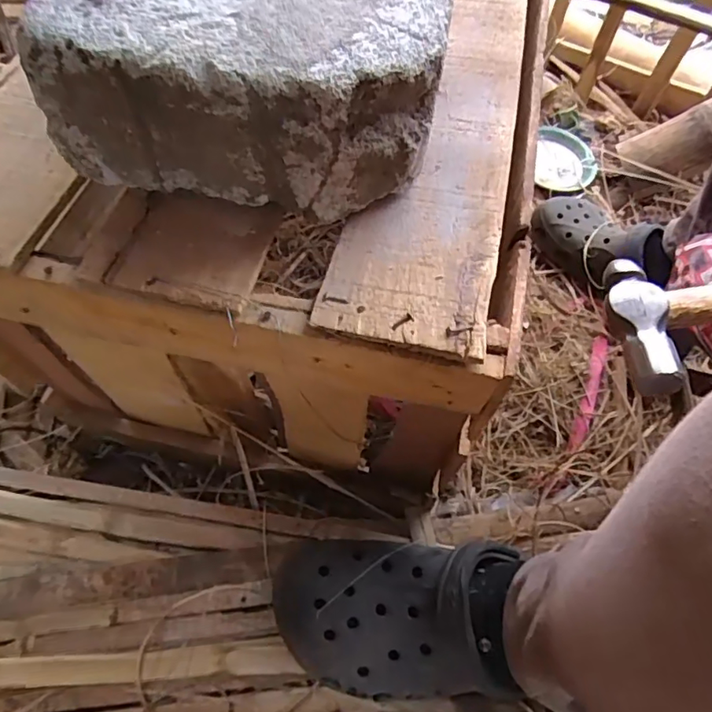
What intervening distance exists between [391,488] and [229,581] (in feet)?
0.53

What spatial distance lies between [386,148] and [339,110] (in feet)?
0.12

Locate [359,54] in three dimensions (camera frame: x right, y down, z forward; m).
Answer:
(0.002, -0.139, 0.238)

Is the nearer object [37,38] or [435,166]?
[37,38]

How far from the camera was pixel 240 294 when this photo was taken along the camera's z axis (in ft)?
0.93

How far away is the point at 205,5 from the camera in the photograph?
0.24m

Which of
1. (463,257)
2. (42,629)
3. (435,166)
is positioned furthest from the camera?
(42,629)

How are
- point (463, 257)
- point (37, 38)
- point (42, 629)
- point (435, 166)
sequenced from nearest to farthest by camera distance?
1. point (37, 38)
2. point (463, 257)
3. point (435, 166)
4. point (42, 629)

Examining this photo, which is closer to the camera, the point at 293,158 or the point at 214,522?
the point at 293,158

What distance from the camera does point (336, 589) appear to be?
436 millimetres

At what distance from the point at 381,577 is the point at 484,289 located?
264 mm

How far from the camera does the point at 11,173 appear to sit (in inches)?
12.52

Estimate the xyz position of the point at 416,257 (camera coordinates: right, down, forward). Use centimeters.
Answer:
(3.4, -5.5, 29.8)

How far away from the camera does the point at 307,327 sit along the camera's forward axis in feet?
0.92

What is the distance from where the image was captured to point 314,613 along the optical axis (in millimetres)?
428

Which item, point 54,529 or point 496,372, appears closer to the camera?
point 496,372

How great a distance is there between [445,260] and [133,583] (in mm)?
392

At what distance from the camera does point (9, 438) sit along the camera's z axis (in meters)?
0.56

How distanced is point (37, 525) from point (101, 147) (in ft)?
1.16

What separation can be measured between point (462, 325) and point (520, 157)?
14.5 cm

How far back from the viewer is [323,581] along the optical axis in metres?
0.44

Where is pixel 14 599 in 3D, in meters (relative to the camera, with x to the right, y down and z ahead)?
(-0.275, 0.194, 0.477)

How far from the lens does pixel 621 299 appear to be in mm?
270
